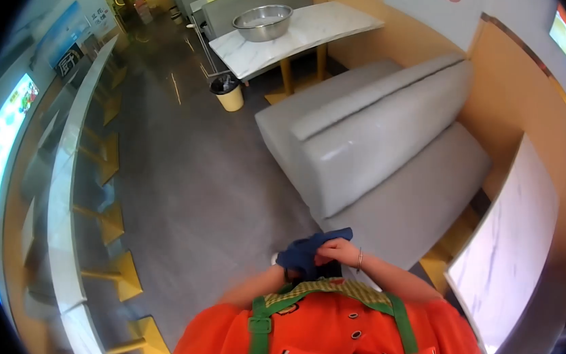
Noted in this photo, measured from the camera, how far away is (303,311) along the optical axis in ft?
0.722

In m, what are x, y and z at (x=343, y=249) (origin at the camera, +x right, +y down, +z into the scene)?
(0.134, 0.162, 0.436)

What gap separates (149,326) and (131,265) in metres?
0.525

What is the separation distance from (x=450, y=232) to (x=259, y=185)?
4.698 ft

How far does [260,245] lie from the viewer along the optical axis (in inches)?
49.89

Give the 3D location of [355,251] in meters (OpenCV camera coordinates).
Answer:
(0.161, 0.167, 0.423)

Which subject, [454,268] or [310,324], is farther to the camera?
[454,268]

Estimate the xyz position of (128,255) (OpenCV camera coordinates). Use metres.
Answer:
(-1.230, 0.607, 1.217)

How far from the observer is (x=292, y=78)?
1587 mm

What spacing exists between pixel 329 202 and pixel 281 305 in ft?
2.012

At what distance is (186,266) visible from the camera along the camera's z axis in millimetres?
1242

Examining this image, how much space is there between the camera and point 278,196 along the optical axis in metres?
1.401

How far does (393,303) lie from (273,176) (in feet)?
4.226

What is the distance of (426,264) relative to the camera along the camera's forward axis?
105.6cm

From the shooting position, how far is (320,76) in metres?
1.613

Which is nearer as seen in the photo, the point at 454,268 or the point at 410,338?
the point at 410,338

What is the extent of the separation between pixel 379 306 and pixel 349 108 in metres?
0.564

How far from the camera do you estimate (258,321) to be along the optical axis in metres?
0.199

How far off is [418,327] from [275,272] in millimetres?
304

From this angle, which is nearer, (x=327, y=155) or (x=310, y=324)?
(x=310, y=324)

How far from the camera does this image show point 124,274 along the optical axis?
3.767 ft
